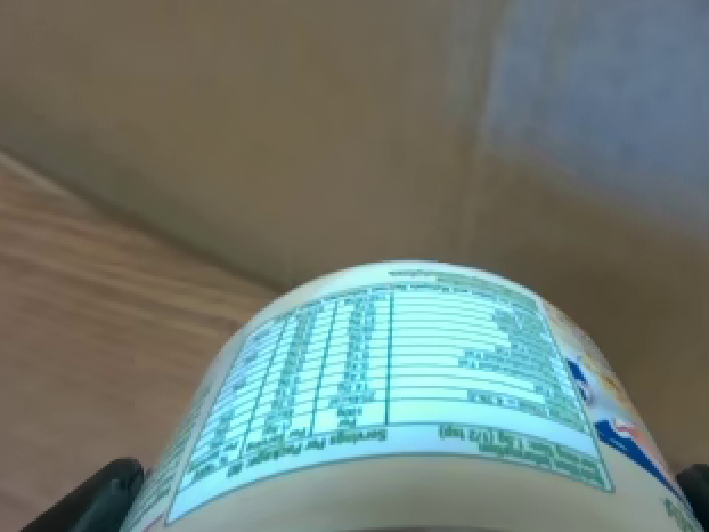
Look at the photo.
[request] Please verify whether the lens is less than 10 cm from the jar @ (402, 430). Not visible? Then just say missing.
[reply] Yes.
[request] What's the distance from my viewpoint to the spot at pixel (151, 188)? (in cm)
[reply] Roughly 36.4 cm.
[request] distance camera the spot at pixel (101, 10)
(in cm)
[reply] Roughly 28.2 cm.
